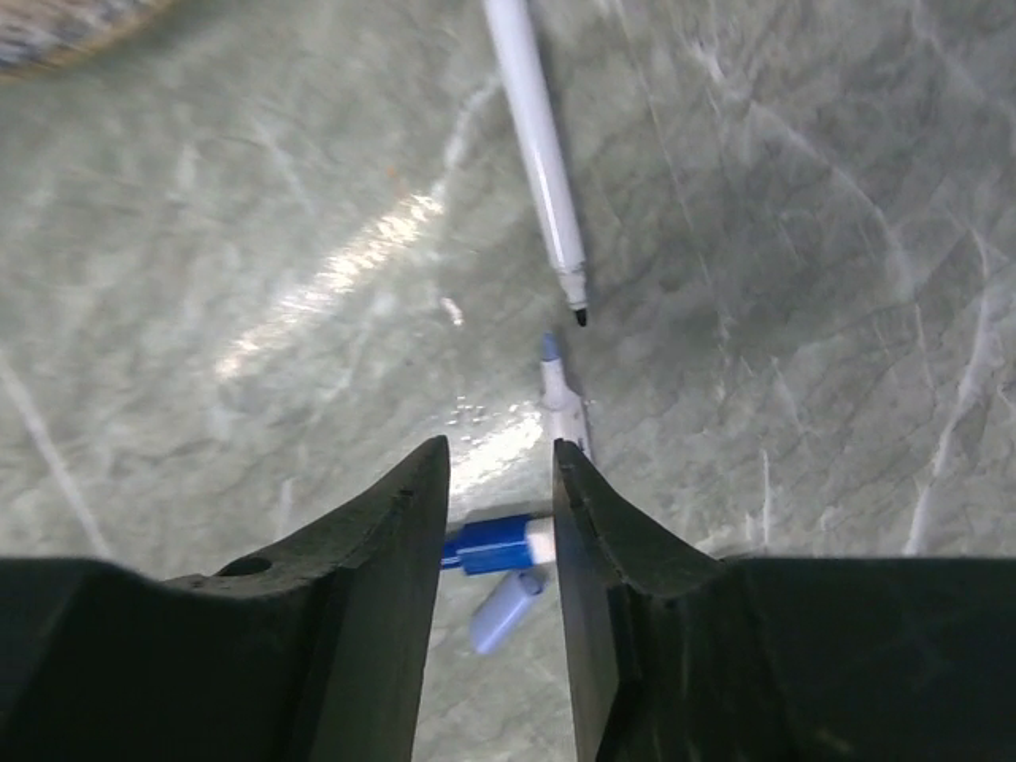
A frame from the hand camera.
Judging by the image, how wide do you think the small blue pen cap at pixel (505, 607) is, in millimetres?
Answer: 13
